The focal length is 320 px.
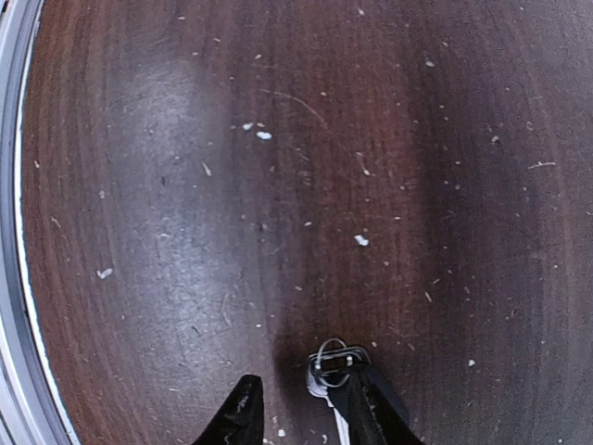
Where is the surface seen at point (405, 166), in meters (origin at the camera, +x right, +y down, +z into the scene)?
(0.038, -0.019, 0.108)

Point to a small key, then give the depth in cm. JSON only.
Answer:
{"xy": [331, 363], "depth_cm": 10.9}

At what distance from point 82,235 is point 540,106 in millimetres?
208

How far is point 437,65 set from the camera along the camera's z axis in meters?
0.107

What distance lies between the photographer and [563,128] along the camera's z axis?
10.6 centimetres

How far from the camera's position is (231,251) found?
4.30 inches

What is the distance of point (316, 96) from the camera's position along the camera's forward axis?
0.354 feet

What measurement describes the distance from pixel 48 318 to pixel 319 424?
13.2 centimetres

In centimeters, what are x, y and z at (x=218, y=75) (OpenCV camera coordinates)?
(-3.1, -5.5, 10.8)

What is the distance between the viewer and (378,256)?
0.109 m

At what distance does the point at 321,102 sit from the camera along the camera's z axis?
10.8cm

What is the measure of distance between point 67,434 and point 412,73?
247 mm

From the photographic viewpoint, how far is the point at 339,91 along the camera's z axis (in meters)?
0.108

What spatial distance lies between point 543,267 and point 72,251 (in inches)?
8.01

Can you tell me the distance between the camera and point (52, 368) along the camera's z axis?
11.2cm
